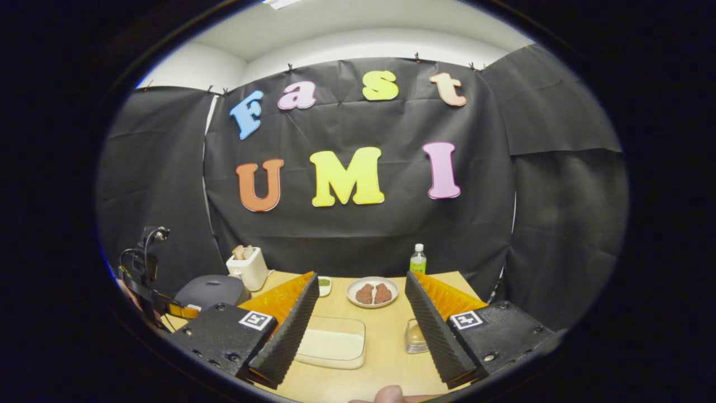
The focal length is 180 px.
Estimate how far from the lens point (310, 103) is. Answer in centimeters. Just the number.
Answer:
80.3
Tell me the distance from the viewpoint to point (212, 226). Answer in centimeters. Just the number.
Answer:
80.7
Can you tell how far point (356, 292) is from the camera (centimeters)? Just the number.
Answer:
61.1
From the camera, how far is point (296, 145) (centimeters)? Just the number.
Answer:
83.2
How much distance separates the camera from point (464, 121) (centimeters)? Just the number.
Answer:
73.7
